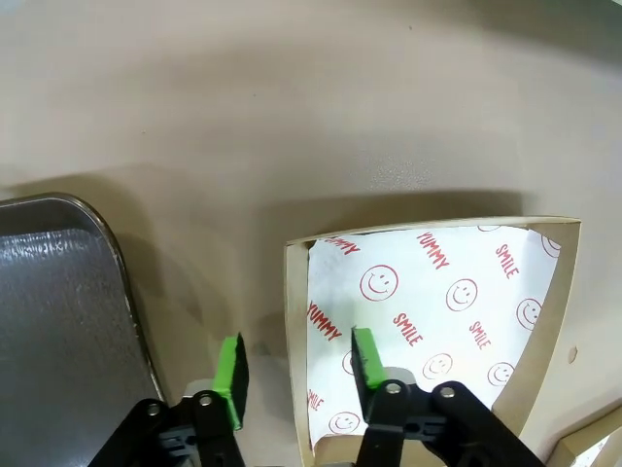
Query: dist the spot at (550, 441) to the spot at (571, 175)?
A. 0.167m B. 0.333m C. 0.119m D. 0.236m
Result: D. 0.236m
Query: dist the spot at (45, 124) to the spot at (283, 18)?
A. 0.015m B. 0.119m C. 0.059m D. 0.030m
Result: B. 0.119m
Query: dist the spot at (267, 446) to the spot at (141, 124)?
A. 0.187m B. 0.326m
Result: A. 0.187m
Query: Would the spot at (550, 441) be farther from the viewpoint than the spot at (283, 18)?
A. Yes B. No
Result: A. Yes
